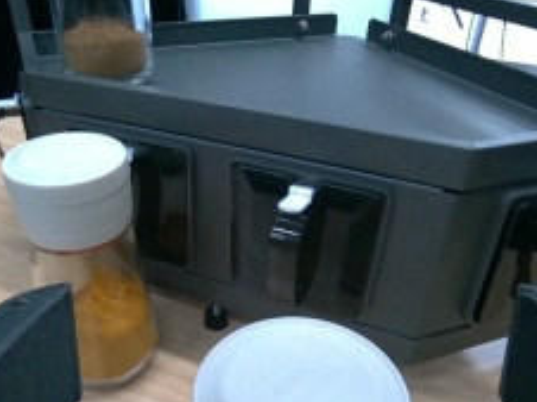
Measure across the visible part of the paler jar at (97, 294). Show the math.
Real size: about 13.9 cm
Edges: (57, 133), (120, 382)
Size in the image = sqrt((120 - 57)^2 + (382 - 133)^2) = 257 px
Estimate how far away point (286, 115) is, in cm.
24.9
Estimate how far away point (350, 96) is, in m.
0.339
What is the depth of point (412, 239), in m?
0.252
